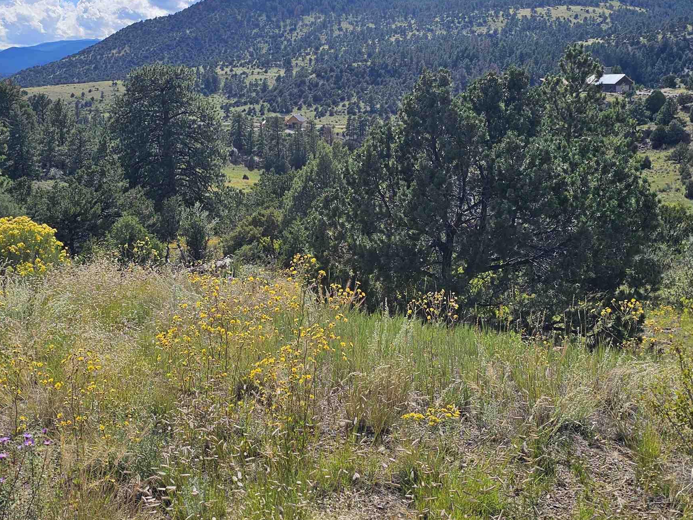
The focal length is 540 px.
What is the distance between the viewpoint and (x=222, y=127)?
44.7 meters

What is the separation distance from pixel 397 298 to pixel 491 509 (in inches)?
307

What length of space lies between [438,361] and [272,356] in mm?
1506

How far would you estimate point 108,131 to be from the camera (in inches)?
1626

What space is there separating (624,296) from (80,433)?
13.0 metres

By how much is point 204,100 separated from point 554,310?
106 feet

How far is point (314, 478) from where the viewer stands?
3.54 metres

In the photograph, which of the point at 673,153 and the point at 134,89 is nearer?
the point at 134,89

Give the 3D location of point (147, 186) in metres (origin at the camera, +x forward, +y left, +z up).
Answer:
(37.01, 13.76, 5.17)

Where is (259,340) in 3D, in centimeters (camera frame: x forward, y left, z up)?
(490, 77, -69)

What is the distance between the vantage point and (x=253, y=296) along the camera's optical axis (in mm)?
5975

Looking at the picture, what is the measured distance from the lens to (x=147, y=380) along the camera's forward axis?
4.34 metres

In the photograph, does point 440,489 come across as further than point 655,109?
No

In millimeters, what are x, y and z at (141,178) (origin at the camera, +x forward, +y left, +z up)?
(37233, 14278, 5770)

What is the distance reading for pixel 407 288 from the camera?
47.3 ft

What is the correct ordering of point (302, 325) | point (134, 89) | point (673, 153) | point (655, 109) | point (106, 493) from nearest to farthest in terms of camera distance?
point (106, 493) → point (302, 325) → point (134, 89) → point (673, 153) → point (655, 109)

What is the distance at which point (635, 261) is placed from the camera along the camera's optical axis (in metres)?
14.0

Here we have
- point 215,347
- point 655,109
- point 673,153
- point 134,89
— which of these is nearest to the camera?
point 215,347

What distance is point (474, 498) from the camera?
11.0 feet

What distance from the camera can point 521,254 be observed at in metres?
14.1

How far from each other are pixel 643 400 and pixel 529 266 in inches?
399

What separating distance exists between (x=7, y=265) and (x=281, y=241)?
56.7 feet

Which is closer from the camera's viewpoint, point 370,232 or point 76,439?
point 76,439
